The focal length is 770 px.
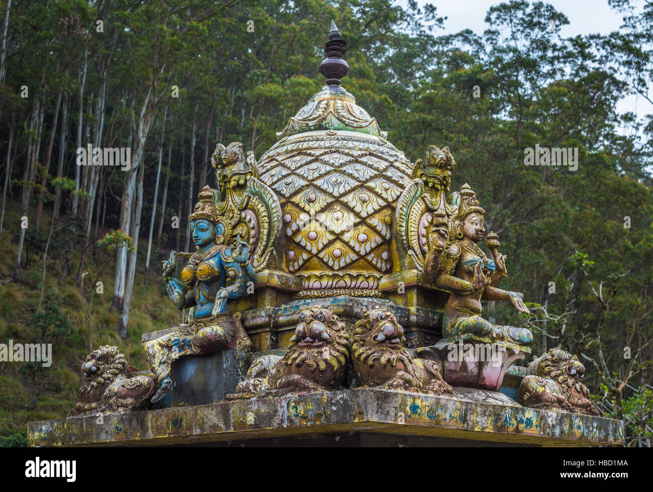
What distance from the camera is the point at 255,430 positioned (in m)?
4.30

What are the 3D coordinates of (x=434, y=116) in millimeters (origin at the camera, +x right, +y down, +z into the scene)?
(3661, -4403, 26219)

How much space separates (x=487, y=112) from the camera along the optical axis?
28.6m

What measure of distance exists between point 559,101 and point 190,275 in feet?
76.1

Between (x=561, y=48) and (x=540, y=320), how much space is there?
13859 millimetres

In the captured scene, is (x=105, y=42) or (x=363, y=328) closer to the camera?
(x=363, y=328)

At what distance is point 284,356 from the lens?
444 centimetres

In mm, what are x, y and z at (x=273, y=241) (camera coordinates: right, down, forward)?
(-372, -28, 5359)

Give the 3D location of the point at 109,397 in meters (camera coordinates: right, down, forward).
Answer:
(-1.45, 1.01, 5.16)

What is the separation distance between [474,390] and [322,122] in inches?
101

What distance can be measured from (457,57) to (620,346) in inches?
598

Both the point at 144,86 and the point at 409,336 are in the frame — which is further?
the point at 144,86

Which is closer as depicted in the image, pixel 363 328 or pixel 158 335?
pixel 363 328

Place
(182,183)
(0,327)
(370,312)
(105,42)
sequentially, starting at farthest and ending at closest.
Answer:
(182,183)
(105,42)
(0,327)
(370,312)

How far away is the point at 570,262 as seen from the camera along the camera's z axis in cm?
2584

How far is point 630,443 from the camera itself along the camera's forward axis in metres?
15.4

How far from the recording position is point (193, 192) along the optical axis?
3525 cm

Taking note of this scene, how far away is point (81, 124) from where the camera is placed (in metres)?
28.8

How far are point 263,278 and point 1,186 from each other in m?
29.1

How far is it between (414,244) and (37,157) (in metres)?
25.2

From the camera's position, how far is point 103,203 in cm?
3553

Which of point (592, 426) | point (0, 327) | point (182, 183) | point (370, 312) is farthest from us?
point (182, 183)
